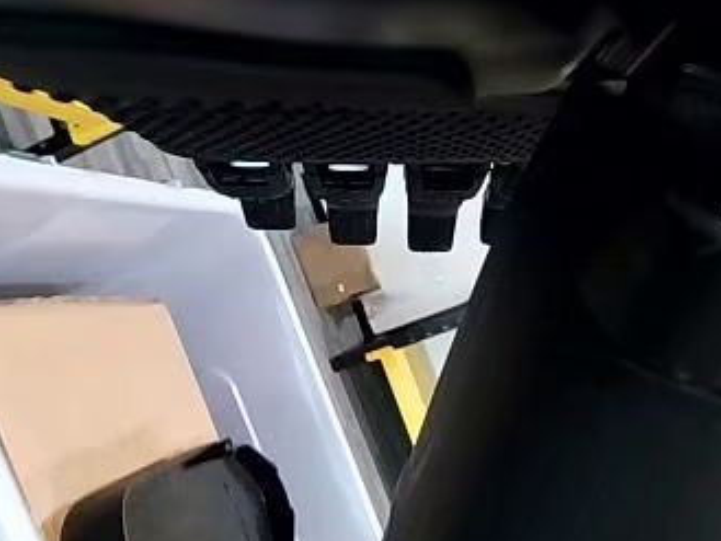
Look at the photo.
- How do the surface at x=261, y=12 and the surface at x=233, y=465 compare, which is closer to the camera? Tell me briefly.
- Closer: the surface at x=261, y=12
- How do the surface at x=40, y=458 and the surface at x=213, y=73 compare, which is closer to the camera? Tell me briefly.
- Closer: the surface at x=213, y=73
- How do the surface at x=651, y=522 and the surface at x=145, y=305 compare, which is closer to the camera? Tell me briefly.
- Closer: the surface at x=651, y=522
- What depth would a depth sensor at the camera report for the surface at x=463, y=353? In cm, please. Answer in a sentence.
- The camera is 8.2cm from the surface at x=463, y=353.
